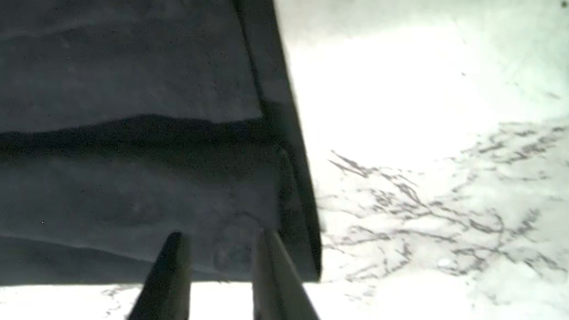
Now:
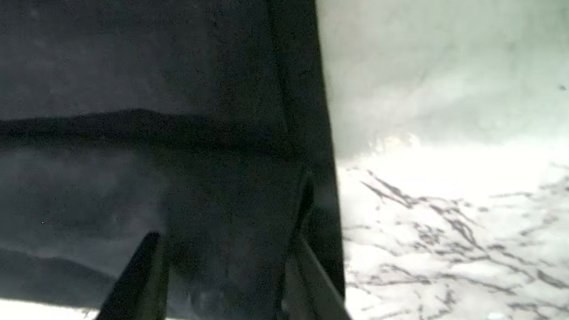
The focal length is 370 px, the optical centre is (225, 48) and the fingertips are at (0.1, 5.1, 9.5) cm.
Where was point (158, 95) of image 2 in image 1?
[164, 102]
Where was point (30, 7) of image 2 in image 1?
[63, 41]
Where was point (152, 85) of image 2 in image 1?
[159, 95]
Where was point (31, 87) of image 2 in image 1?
[63, 103]
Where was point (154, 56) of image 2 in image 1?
[160, 72]
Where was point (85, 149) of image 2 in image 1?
[109, 152]
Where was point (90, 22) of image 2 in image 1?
[110, 50]
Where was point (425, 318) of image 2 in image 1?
[390, 269]
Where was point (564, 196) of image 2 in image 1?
[479, 157]
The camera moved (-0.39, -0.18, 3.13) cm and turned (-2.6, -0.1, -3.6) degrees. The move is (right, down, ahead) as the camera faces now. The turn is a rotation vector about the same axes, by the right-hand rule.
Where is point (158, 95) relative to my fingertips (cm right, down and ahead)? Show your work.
Match in image 1: (164, 102)
Lens distortion: small, but non-square pixels can throw off triangulation
Estimated depth: about 9.9 cm
Right of the camera = (x - centre x) * depth / focal length = (158 - 225) * 9.9 / 370 = -1.8 cm
Down from the camera = (y - centre y) * depth / focal length = (95 - 48) * 9.9 / 370 = 1.3 cm
From the fingertips = (right, down, depth) - fingertips = (-1.8, 1.3, 9.9) - (0.1, 5.1, 9.5) = (-1.9, -3.8, 0.4) cm
Between the fingers? no
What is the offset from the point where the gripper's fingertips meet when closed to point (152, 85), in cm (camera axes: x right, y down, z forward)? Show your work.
Match in image 1: (159, 95)
Lens distortion: small, but non-square pixels can throw off triangulation
Estimated depth: about 9.8 cm
Right of the camera = (x - centre x) * depth / focal length = (152 - 225) * 9.8 / 370 = -1.9 cm
Down from the camera = (y - centre y) * depth / focal length = (85 - 48) * 9.8 / 370 = 1.0 cm
From the fingertips = (right, down, depth) - fingertips = (-1.9, 1.0, 9.8) - (0.1, 5.1, 9.5) = (-2.0, -4.1, 0.3) cm
Between the fingers? no
